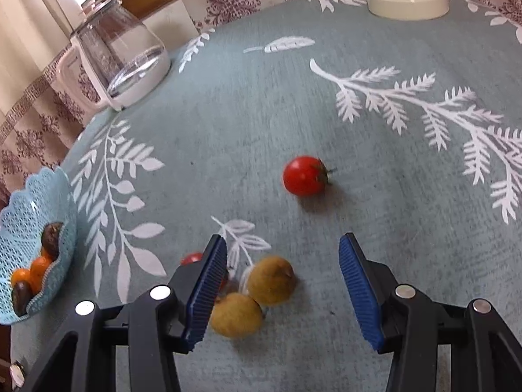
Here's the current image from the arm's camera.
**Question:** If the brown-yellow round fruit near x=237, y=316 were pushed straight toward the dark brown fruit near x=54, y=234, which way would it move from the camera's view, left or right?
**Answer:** left

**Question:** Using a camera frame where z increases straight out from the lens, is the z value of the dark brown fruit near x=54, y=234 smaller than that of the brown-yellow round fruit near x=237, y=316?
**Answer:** no

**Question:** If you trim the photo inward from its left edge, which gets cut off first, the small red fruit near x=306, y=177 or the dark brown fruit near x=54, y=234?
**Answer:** the dark brown fruit

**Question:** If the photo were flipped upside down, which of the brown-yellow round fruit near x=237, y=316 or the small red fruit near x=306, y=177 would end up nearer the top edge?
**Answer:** the brown-yellow round fruit

